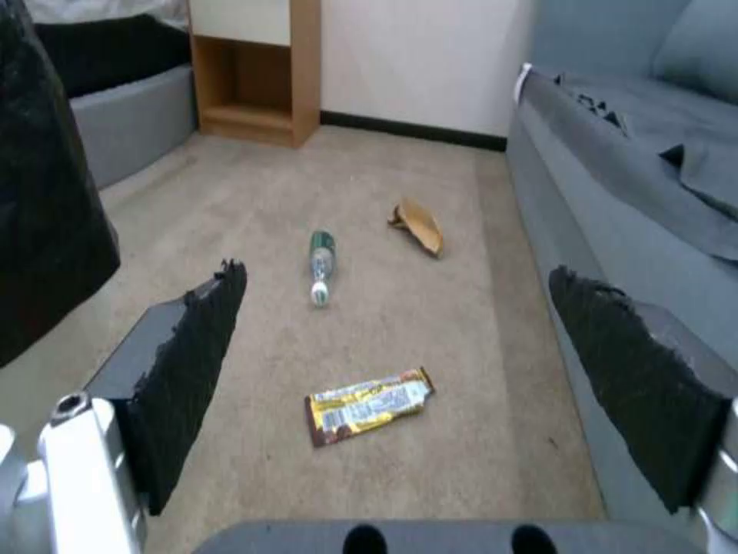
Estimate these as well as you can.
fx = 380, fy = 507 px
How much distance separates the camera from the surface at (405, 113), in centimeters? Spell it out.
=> One hundred sixty centimetres.
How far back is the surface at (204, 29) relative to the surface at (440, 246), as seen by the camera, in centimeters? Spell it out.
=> Forty centimetres.
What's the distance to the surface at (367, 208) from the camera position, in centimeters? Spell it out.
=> One hundred nine centimetres.
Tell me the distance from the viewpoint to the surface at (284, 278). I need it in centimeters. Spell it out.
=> Eighty-one centimetres.
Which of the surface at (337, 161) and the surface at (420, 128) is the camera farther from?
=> The surface at (420, 128).
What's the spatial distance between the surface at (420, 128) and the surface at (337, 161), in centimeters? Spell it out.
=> Forty-six centimetres.
